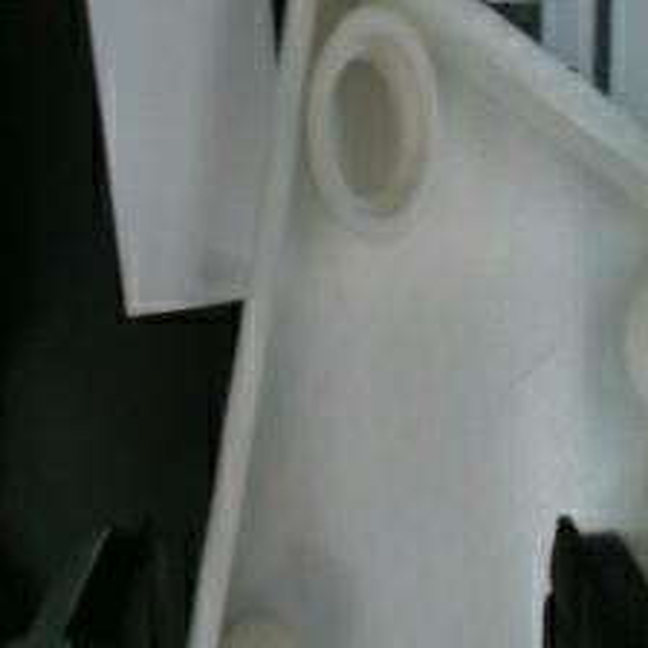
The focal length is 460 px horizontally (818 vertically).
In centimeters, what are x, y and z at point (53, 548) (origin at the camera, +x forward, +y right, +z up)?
(20.0, -12.0, -5.6)

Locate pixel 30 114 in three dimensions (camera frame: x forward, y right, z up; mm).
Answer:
(180, -117, 45)

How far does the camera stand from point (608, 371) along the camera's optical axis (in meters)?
0.208

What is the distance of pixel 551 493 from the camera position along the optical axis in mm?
212

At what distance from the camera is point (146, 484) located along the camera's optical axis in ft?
0.657

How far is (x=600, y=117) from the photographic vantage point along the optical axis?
0.185m

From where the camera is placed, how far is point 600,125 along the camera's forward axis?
0.607 feet

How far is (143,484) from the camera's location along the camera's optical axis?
0.656 feet

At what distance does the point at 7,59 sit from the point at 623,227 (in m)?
0.258

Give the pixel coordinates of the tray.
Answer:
(435, 377)

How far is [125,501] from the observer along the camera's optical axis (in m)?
0.200

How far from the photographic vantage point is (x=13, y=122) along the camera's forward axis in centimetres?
18.0
